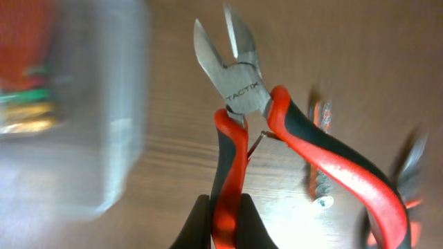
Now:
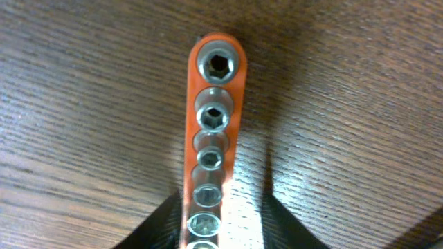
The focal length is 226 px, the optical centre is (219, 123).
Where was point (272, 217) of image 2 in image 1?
on the gripper
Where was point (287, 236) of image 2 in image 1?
on the gripper
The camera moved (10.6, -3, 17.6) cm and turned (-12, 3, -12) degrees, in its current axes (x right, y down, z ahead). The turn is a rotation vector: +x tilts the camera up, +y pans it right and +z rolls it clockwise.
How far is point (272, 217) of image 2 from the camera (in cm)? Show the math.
Same point in image 1: it moves with the camera, so can't triangulate
Depth by eye ≈ 7.5 cm
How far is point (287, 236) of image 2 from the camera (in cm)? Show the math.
Same point in image 1: it moves with the camera, so can't triangulate
Depth by eye ≈ 6.2 cm
